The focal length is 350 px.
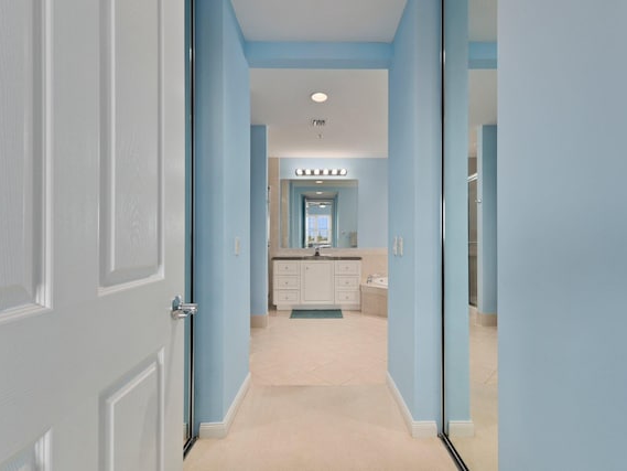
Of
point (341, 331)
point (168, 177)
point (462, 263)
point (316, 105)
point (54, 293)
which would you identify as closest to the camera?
point (54, 293)

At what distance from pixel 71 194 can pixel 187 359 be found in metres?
1.62

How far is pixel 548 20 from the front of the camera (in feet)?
2.92

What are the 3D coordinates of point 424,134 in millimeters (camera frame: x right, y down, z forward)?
(648, -588, 2000)

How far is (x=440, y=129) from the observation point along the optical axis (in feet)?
6.58

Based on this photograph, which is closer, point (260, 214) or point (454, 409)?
point (454, 409)

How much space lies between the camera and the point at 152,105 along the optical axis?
895 mm

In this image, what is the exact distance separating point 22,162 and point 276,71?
284 centimetres

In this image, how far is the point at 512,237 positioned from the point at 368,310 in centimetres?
453

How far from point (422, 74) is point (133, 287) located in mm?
1896

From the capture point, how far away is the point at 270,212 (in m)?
5.72

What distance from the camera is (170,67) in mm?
1000

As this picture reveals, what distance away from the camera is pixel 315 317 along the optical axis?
206 inches

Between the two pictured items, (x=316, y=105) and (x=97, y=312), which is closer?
(x=97, y=312)

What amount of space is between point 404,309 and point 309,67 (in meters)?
1.94

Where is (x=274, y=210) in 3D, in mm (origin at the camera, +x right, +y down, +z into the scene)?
(-631, -418, 5772)

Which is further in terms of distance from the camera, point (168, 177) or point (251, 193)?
point (251, 193)

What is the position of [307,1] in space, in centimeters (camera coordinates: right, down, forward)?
(-3, -145, 215)

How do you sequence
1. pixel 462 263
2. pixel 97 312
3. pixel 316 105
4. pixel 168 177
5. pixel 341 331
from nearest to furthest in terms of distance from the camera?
pixel 97 312, pixel 168 177, pixel 462 263, pixel 316 105, pixel 341 331

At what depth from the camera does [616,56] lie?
0.67 metres

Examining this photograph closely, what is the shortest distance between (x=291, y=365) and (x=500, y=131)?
2674 mm

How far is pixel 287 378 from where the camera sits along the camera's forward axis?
9.40ft

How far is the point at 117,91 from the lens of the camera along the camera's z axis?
0.74 metres
